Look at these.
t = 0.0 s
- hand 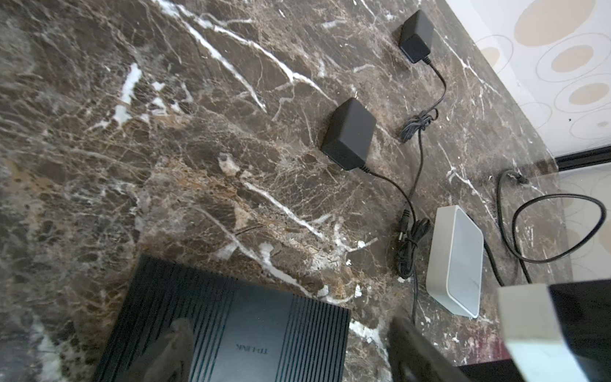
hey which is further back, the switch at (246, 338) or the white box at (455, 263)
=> That's the white box.
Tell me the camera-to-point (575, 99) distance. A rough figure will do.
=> Roughly 615 millimetres from the viewpoint.
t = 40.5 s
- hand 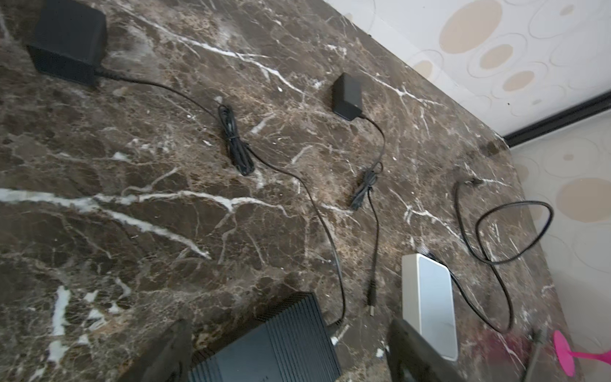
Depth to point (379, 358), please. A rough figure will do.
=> About 264 millimetres from the camera.
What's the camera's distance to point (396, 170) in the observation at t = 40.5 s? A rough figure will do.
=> Approximately 388 millimetres.
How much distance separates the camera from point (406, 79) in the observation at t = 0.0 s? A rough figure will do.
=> 337 millimetres from the camera.
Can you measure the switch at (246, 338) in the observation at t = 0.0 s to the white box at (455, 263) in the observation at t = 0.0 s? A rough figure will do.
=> ~244 millimetres
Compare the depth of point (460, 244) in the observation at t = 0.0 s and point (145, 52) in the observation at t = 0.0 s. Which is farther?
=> Point (460, 244) in the observation at t = 0.0 s, I'd say.
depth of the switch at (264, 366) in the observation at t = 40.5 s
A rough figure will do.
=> 175 millimetres, roughly.
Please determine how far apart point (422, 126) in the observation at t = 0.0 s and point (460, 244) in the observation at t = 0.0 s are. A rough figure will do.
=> approx 137 millimetres
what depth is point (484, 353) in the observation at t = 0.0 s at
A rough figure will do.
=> Approximately 324 millimetres.
